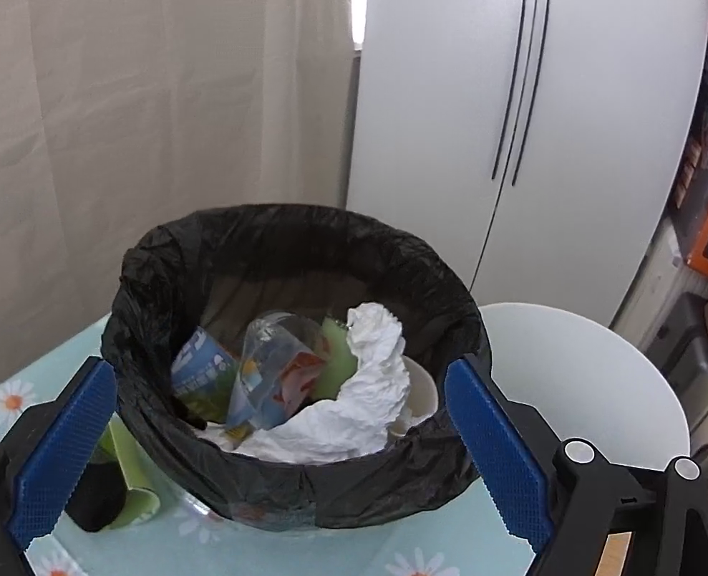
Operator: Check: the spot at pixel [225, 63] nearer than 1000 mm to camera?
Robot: yep
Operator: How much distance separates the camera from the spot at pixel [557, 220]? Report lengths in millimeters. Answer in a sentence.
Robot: The distance between the lens and the spot at pixel [557, 220] is 1185 mm.
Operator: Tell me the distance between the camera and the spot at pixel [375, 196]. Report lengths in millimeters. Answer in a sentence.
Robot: The z-distance from the camera to the spot at pixel [375, 196] is 1447 mm.
